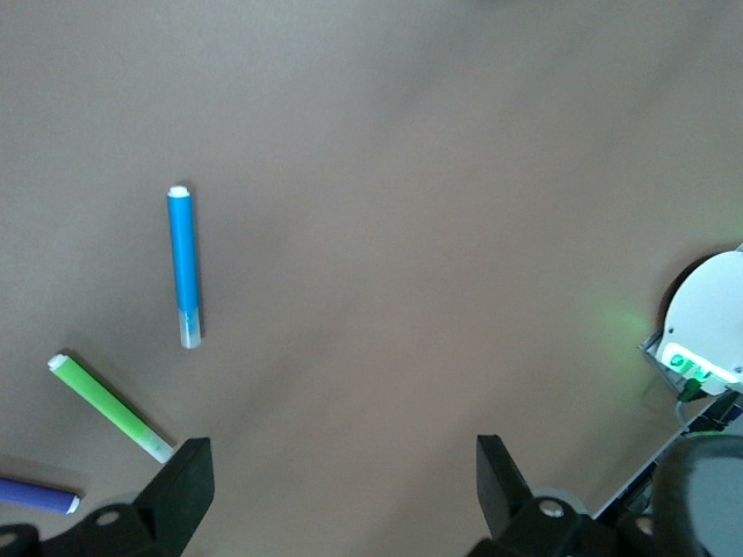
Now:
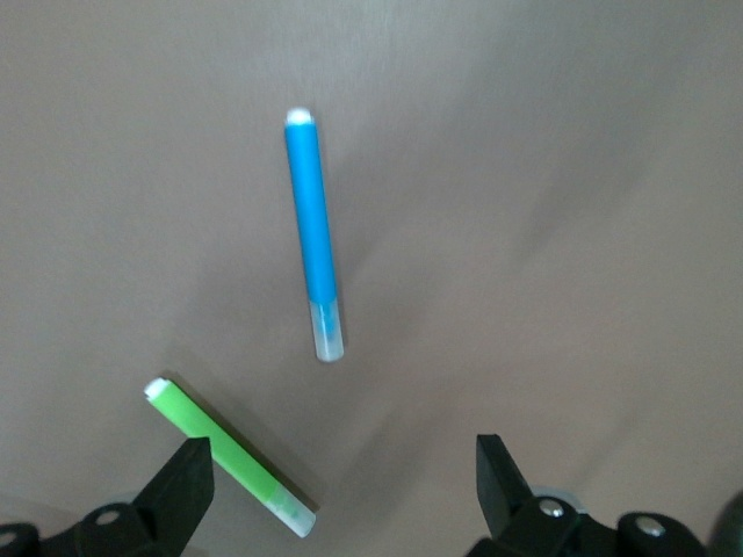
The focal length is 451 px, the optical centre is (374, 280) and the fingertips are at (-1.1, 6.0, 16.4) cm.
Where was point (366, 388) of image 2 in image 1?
[215, 365]
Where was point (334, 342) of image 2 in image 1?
[194, 336]
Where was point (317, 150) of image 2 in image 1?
[191, 214]
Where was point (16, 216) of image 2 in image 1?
out of view
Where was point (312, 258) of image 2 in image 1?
[182, 283]
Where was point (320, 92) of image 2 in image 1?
[197, 172]
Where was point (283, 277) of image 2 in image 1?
[161, 290]
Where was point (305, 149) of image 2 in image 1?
[182, 213]
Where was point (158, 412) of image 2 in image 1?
[58, 379]
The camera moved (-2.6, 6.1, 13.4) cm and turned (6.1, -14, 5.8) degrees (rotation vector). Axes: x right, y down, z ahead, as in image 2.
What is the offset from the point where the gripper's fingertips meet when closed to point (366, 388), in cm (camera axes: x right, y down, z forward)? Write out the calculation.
Same point in image 1: (215, 365)
Lens distortion: small
With the camera's turn undone = (215, 365) rotated by (-6.1, 14, -5.8) degrees = (340, 420)
Parallax in y = 420 − 388 = 32 px
Pixels from centre = 420 − 280 = 140 px
Depth = (focal length × move down − pixels from centre × move ahead) ÷ parallax = (451 × 6.1 − 140 × 13.4) ÷ 32 = (2751.1 − 1876) ÷ 32 = 875.1 ÷ 32 = 27.3 cm
Right of the camera = (x − centre x) × depth ÷ focal length = (366 − 374) × 27.3 ÷ 451 = -0.5 cm
Down from the camera = (y − centre y) × depth ÷ focal length = (388 − 280) × 27.3 ÷ 451 = 6.5 cm
From the fingertips = (right, down, depth) − fingertips = (-0.5, 6.5, 27.3) − (-1.1, 6.0, 16.4) = (0.6, 0.5, 10.9) cm
Between the fingers? no
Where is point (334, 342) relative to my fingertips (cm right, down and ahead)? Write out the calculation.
Same point in image 1: (194, 336)
Lens distortion: small
With the camera's turn undone = (194, 336) rotated by (-6.1, 14, -5.8) degrees = (319, 393)
Parallax in y = 393 − 342 = 51 px
Pixels from centre = 393 − 280 = 113 px
Depth = (focal length × move down − pixels from centre × move ahead) ÷ parallax = (451 × 6.1 − 113 × 13.4) ÷ 51 = (2751.1 − 1514.2) ÷ 51 = 1236.9 ÷ 51 = 24.3 cm
Right of the camera = (x − centre x) × depth ÷ focal length = (334 − 374) × 24.3 ÷ 451 = -2.2 cm
Down from the camera = (y − centre y) × depth ÷ focal length = (342 − 280) × 24.3 ÷ 451 = 3.3 cm
From the fingertips = (right, down, depth) − fingertips = (-2.2, 3.3, 24.3) − (-1.1, 6.0, 16.4) = (-1.1, -2.7, 7.9) cm
Between the fingers? no
